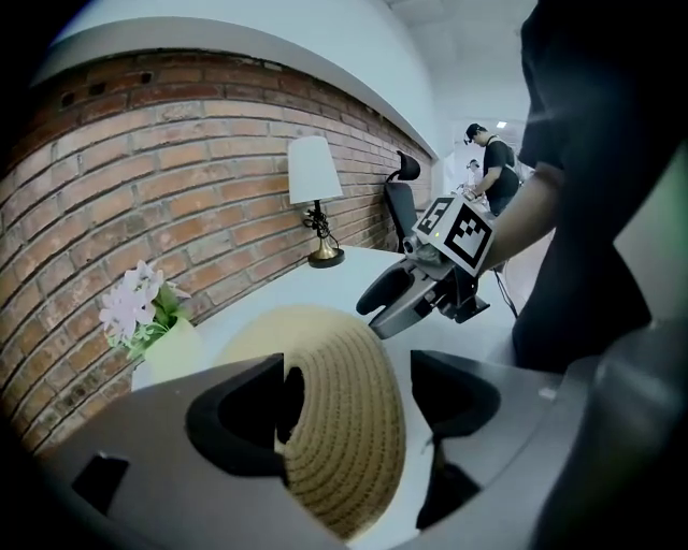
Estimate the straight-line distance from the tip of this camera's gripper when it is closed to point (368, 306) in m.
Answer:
0.145

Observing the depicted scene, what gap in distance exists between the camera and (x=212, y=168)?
28.2cm

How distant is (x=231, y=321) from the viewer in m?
0.332

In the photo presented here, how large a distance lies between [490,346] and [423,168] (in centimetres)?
213.8

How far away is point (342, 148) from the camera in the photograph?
609mm

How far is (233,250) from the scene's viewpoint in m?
0.381

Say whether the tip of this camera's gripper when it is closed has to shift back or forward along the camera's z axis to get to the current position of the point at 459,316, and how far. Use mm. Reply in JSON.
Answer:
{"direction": "forward", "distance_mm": 82}

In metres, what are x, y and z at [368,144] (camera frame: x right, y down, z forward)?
(0.125, -0.717, 0.747)

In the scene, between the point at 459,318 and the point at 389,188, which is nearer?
the point at 459,318

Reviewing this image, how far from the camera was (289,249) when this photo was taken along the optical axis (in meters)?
0.528

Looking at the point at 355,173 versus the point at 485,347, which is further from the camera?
the point at 355,173

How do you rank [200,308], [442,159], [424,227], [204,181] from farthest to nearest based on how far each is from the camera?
[442,159] → [200,308] → [204,181] → [424,227]

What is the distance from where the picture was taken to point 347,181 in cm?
68.7

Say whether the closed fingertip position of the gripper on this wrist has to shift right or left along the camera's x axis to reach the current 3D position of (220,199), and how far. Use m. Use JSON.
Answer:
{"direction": "left", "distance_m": 0.316}

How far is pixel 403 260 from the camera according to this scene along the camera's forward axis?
25.0 centimetres

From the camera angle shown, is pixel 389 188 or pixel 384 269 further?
pixel 389 188

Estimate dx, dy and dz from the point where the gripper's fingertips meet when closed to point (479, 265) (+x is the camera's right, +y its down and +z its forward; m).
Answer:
(0.139, -0.063, 0.038)

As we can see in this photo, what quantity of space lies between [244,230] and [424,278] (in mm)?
442

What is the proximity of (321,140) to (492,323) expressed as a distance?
58.9 cm

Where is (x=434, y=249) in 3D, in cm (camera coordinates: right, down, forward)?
(10.5, -2.9, 17.5)

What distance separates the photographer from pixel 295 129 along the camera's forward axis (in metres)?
0.419

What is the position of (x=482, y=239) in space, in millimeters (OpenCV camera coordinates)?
(148, -39, 143)

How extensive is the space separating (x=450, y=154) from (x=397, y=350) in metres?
3.375

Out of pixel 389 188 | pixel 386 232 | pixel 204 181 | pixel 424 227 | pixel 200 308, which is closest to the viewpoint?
pixel 424 227

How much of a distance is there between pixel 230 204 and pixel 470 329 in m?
0.600

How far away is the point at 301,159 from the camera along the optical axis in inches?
14.51

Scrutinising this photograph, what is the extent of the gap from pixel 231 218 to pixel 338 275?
1.080 ft
